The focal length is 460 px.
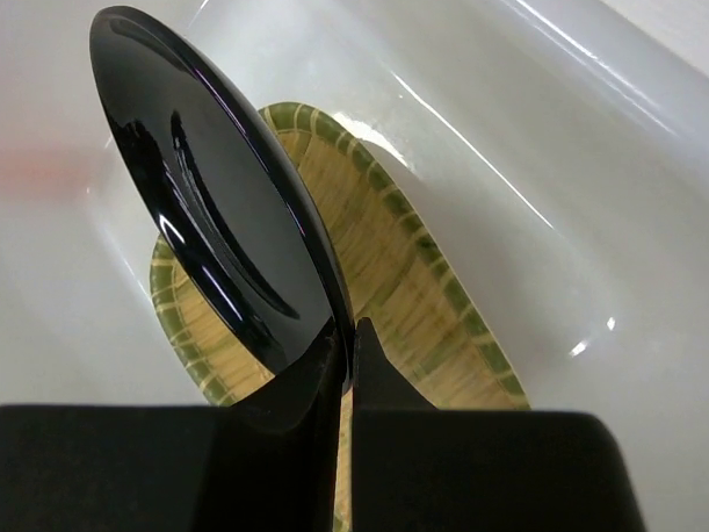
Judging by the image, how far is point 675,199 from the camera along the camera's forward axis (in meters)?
0.184

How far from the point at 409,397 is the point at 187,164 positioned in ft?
0.477

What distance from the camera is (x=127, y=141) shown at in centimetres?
20.0

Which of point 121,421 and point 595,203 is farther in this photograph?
point 595,203

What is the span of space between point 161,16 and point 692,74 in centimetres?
29.8

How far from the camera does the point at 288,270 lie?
0.176 meters

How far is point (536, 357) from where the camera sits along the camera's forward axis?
21.9 centimetres

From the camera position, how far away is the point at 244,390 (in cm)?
26.8

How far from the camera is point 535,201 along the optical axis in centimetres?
22.2

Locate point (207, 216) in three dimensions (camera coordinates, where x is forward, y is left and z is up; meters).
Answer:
(0.198, 0.063, 0.021)

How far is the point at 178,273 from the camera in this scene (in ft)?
0.929

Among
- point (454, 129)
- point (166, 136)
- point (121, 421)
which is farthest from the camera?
point (454, 129)

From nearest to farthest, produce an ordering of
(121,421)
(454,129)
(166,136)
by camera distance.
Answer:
(121,421)
(166,136)
(454,129)

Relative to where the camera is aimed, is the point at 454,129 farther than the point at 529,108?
Yes

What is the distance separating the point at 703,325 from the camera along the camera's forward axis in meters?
0.185

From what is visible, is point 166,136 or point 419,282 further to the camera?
point 419,282

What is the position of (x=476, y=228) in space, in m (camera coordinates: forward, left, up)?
(0.235, -0.063, 0.020)

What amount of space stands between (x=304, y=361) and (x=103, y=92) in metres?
0.152

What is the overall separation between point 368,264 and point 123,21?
0.145 meters

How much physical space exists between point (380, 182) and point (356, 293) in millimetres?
64

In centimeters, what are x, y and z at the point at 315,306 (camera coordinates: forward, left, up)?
(17.1, 1.5, -1.5)

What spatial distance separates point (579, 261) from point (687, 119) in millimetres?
73

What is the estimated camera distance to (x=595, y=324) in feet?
0.689
